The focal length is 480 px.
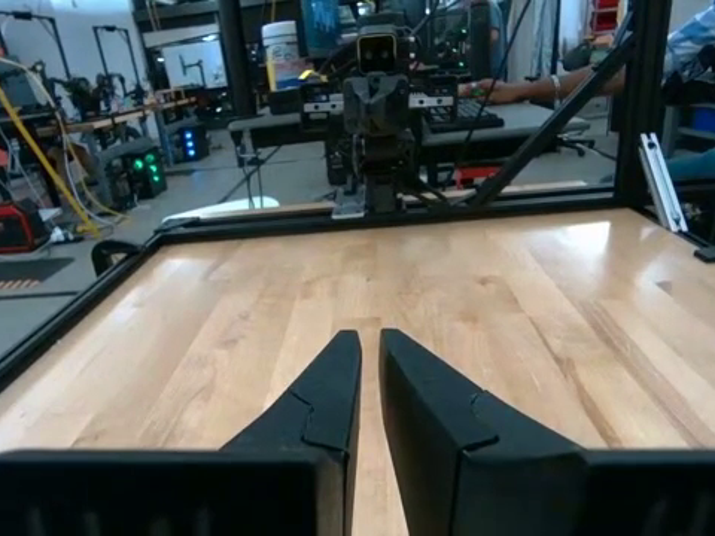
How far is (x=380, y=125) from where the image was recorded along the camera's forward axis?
1.745ft

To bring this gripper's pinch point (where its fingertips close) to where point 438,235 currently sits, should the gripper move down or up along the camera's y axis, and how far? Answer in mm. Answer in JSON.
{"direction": "up", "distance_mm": 66}

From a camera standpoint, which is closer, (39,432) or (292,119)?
(39,432)

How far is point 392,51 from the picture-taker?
559 millimetres

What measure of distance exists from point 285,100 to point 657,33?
76.0 centimetres

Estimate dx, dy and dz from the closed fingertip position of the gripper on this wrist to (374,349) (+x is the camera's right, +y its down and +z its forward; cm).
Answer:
(1.1, 5.4, 33.1)

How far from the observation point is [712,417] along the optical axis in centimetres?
32.7

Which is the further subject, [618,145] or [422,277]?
[618,145]

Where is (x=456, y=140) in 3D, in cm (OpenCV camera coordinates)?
(22.2, -28.8, 110.7)

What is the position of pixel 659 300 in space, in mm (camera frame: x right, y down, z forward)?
(288, 31, 476)

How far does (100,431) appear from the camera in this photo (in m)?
0.363

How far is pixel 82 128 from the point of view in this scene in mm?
4184

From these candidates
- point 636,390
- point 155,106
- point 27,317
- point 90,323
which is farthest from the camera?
point 155,106

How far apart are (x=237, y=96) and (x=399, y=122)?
70.0cm

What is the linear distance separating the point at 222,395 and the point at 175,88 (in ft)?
16.635

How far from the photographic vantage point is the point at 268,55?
1.338m

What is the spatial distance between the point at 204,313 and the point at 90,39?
17.304 ft

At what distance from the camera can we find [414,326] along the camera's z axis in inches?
18.43

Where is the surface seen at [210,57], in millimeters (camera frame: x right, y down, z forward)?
(-1484, -2129, 4794)

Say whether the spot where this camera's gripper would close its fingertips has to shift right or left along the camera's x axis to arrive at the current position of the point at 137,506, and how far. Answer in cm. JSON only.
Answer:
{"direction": "left", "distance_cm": 2.0}

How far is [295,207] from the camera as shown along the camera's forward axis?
33.89 inches

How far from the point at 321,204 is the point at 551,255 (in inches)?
15.97

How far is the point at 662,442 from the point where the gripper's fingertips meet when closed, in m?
0.288

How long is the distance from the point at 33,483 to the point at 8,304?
3.538m

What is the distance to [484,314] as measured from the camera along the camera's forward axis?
1.567ft

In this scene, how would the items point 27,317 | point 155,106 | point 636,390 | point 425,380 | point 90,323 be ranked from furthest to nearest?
point 155,106, point 27,317, point 90,323, point 636,390, point 425,380
